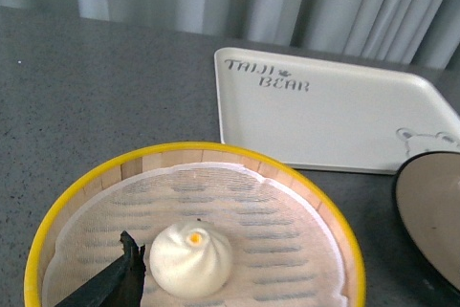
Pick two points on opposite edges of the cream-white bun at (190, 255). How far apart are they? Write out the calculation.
Physical size ~ 5.2 cm
Edges: (187, 221), (194, 298)
Size in pixels = sqrt((194 - 187)**2 + (298 - 221)**2) = 77 px
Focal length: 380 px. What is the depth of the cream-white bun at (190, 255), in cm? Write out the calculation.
Distance = focal length * physical size / size in pixels = 380 * 5.2 / 77 = 25.7 cm
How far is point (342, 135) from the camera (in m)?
0.520
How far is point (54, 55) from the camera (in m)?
0.509
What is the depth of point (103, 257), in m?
0.267
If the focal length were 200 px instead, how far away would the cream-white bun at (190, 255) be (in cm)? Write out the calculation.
Distance = focal length * physical size / size in pixels = 200 * 5.2 / 77 = 13.5 cm
